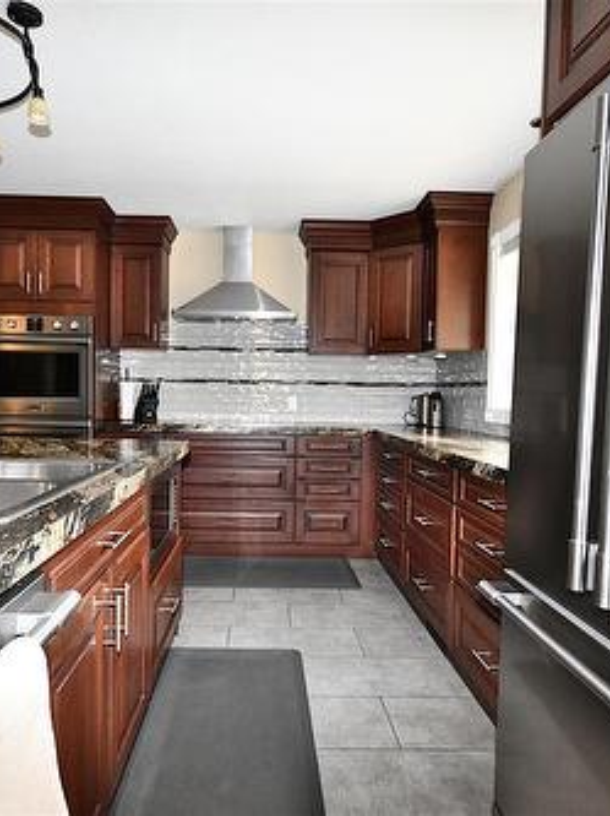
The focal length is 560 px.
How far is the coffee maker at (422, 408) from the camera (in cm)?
420.3
